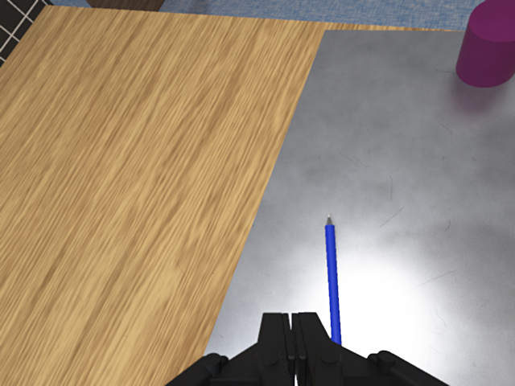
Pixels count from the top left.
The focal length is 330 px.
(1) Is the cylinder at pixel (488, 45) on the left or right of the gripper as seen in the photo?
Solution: right
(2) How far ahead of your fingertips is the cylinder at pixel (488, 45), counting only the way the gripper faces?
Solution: approx. 16 centimeters
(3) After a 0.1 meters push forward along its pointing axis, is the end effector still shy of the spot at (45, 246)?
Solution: yes
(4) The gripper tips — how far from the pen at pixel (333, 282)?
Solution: approx. 15 centimeters
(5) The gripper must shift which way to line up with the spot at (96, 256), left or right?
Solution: left
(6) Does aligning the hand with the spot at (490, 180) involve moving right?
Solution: yes
